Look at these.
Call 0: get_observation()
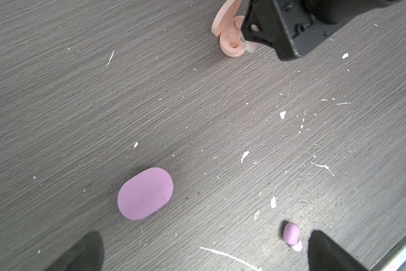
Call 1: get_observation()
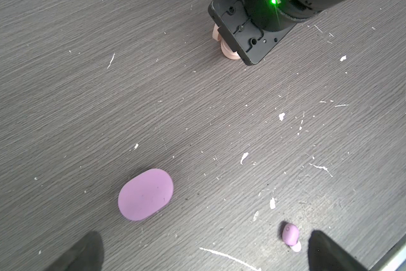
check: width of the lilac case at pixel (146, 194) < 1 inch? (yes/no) no
